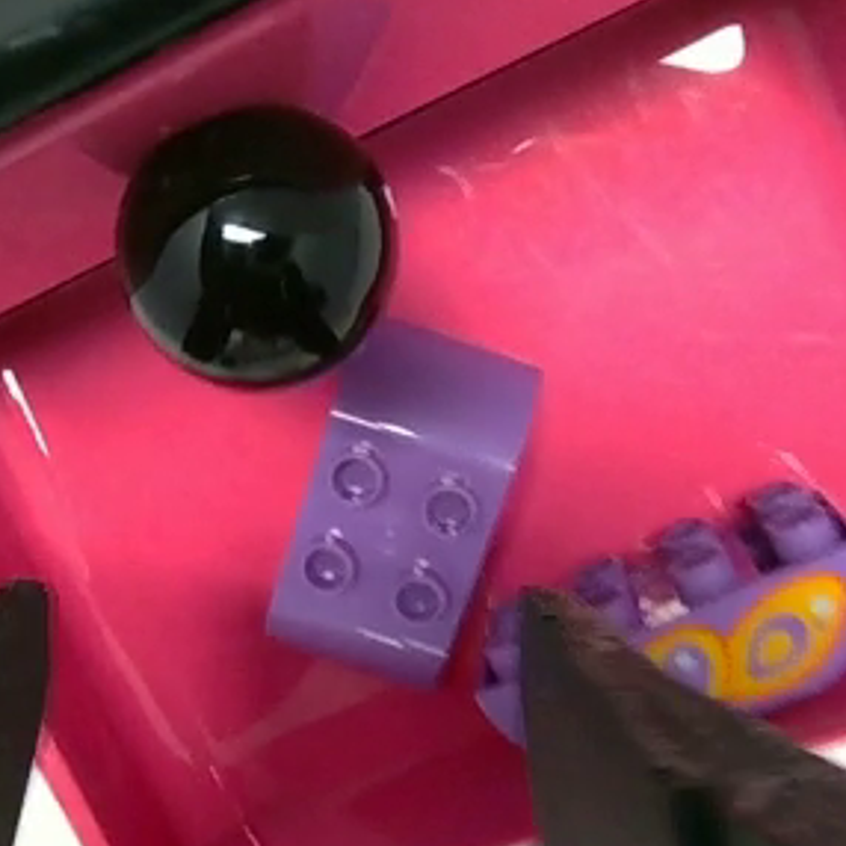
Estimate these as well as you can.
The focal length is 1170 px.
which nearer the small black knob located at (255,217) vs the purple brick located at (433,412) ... The small black knob.
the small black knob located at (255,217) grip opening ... 29 mm.
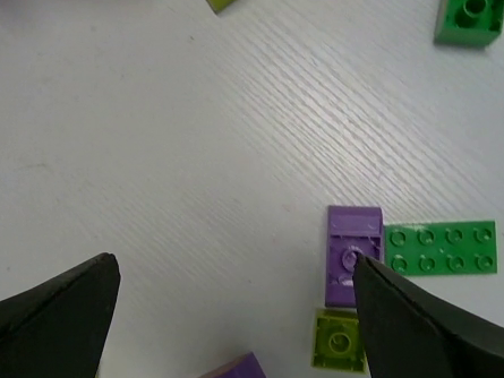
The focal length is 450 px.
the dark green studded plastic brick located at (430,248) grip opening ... 30 mm.
